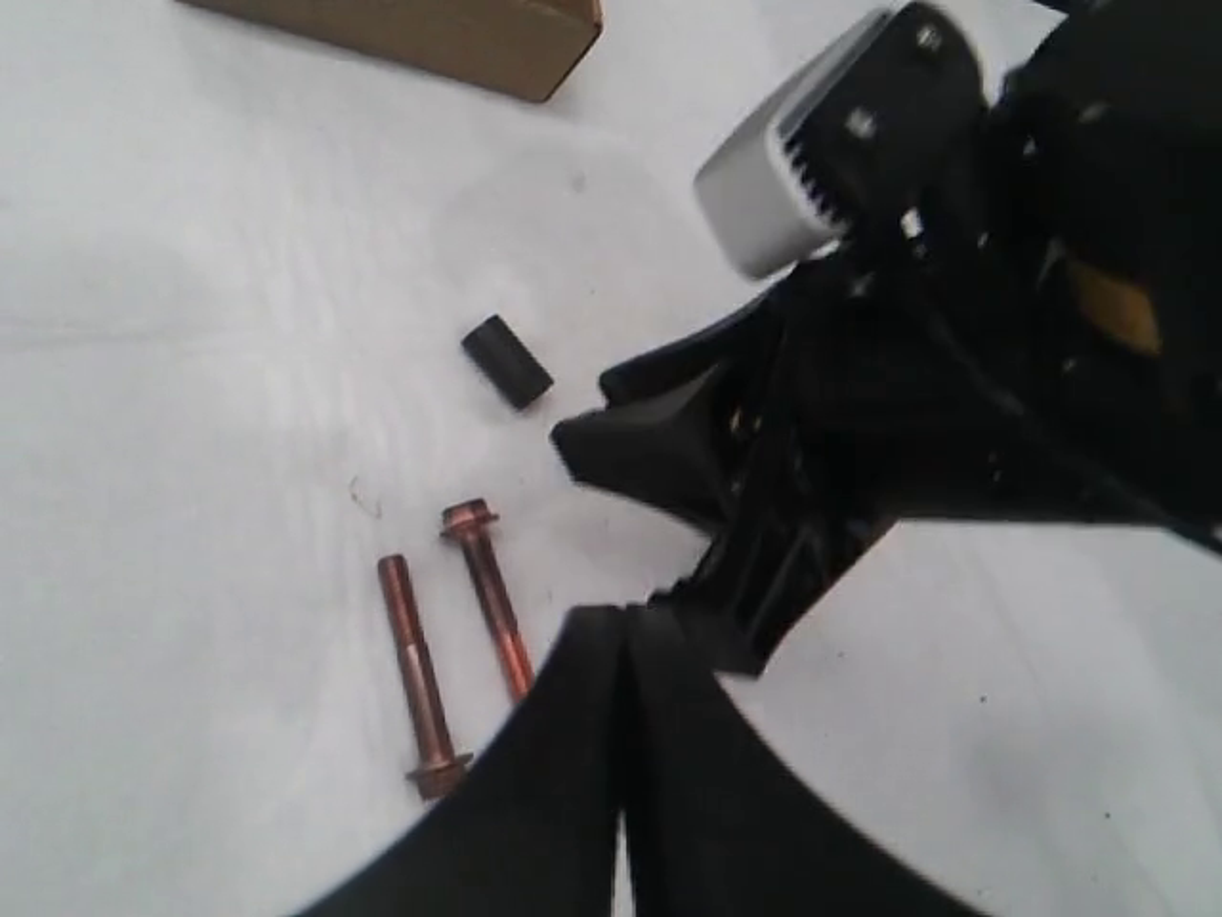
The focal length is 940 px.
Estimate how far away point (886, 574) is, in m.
0.425
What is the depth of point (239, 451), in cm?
29.6
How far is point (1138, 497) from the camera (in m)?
0.167
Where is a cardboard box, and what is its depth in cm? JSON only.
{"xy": [506, 46], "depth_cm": 37.9}
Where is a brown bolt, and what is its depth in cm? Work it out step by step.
Position in the image: (464, 524)
Endpoints: (465, 503), (505, 677)
Apparent size = sqrt((505 - 465)^2 + (677 - 503)^2) = 179 px
Actual size: about 5.9 cm
Depth = focal length * actual size / apparent size = 940 * 5.9 / 179 = 31.0 cm
